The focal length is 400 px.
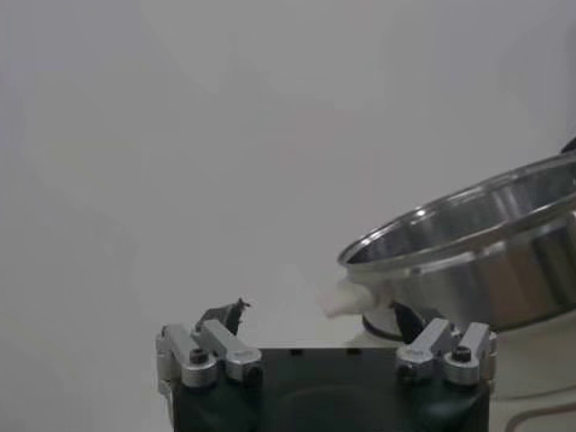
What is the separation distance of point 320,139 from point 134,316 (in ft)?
1.464

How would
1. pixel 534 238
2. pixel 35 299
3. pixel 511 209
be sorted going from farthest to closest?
1. pixel 35 299
2. pixel 511 209
3. pixel 534 238

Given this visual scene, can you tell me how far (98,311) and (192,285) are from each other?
0.496ft

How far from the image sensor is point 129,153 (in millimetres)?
659

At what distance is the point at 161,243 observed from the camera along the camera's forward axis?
666 mm

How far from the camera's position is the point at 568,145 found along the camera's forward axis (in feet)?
2.748

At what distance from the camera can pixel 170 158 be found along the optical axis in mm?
675

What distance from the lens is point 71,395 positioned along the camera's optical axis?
0.625m

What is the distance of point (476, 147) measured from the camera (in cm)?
81.6

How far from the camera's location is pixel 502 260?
267mm

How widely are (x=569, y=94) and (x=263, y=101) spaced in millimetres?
708

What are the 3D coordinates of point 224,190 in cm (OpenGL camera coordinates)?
(-11.1, 4.5, -69.5)

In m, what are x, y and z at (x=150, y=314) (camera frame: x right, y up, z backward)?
(-0.227, -0.162, -0.660)

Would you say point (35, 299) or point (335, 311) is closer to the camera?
point (335, 311)

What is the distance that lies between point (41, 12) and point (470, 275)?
28.56 inches

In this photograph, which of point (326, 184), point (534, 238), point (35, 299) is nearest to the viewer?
point (534, 238)

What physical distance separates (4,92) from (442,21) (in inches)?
32.01

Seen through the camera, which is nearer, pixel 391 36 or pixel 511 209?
pixel 511 209

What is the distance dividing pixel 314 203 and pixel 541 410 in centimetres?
49.8

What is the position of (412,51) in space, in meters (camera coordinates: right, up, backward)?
(0.251, 0.333, -0.795)

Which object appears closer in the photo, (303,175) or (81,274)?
(81,274)

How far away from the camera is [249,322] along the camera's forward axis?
27.25 inches

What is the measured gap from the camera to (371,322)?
0.356m
